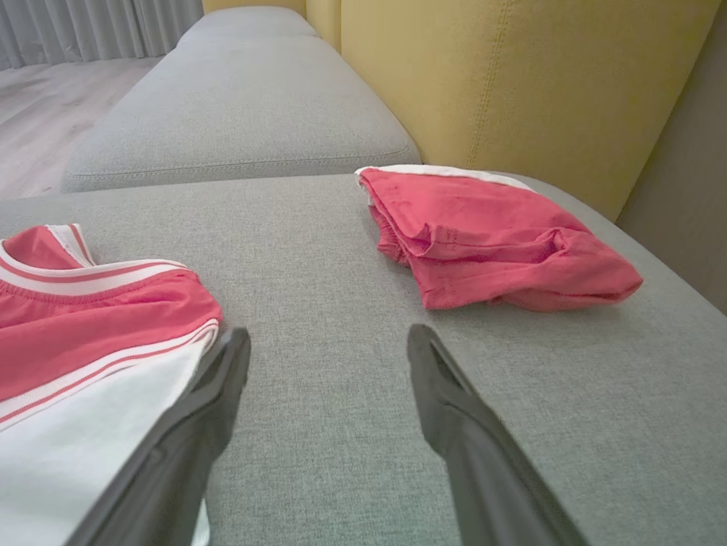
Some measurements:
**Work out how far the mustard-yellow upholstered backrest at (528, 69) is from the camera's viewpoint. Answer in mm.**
504 mm

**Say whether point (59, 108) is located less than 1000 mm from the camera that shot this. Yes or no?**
no

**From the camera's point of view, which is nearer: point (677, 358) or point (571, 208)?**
point (677, 358)

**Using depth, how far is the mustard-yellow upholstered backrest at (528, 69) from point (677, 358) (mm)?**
392 mm

